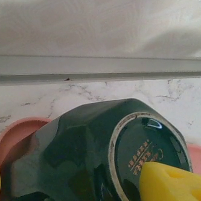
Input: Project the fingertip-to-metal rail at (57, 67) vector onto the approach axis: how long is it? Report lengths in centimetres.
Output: 16.8
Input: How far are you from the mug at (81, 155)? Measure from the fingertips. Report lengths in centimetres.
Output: 0.9
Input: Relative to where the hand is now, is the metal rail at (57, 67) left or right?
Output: left
